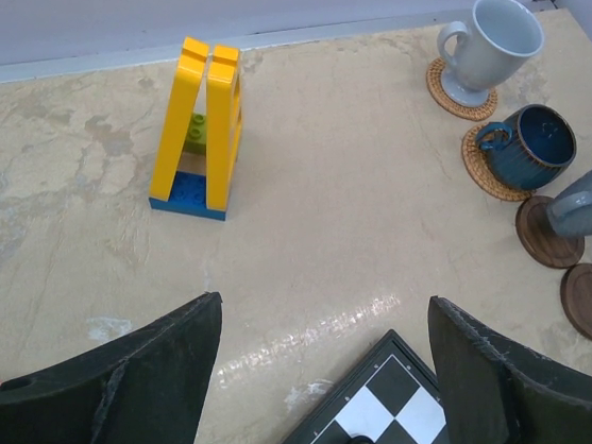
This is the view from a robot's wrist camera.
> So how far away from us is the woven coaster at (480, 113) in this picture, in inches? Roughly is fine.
20
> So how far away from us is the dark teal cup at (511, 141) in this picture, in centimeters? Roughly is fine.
43
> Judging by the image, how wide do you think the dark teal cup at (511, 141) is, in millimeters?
93
